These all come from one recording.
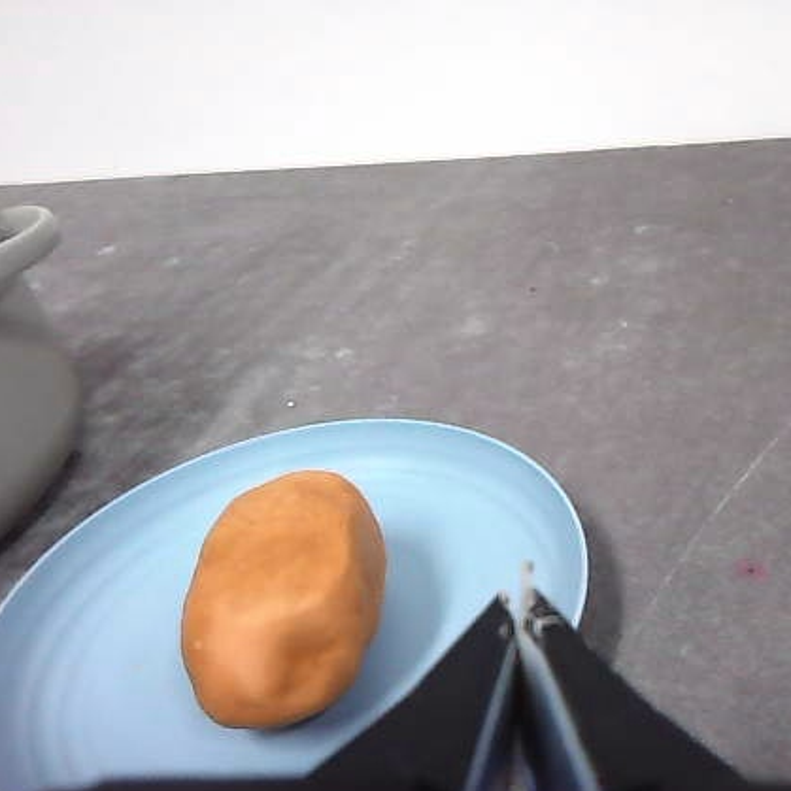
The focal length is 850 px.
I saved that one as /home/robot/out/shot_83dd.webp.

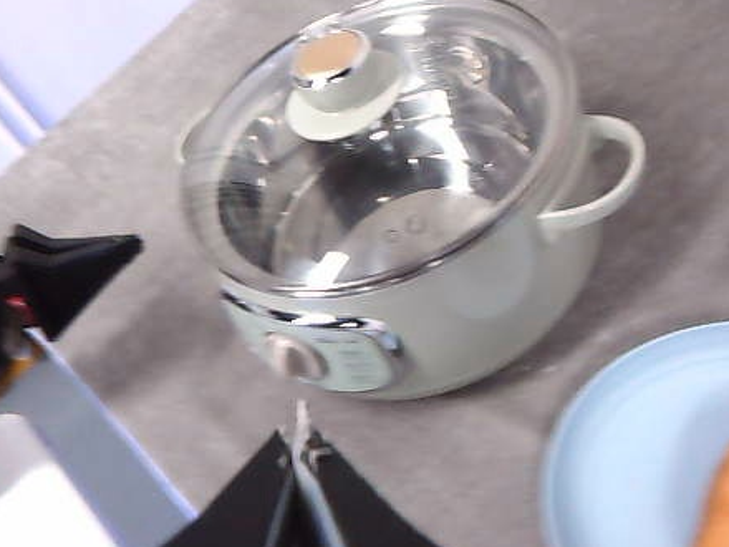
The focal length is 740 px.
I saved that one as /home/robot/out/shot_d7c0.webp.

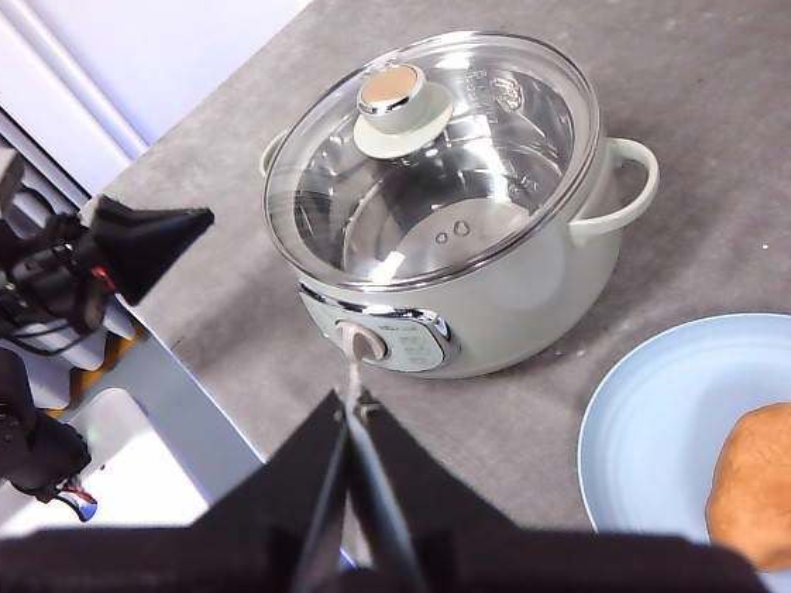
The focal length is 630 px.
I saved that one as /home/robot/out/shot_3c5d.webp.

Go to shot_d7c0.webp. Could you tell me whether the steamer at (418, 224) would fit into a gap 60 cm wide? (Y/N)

Y

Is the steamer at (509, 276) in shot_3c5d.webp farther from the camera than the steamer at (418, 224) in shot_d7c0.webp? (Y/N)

N

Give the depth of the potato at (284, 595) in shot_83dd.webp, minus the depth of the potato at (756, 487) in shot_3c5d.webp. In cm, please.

-8

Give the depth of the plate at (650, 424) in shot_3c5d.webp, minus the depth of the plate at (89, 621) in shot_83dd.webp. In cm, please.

10

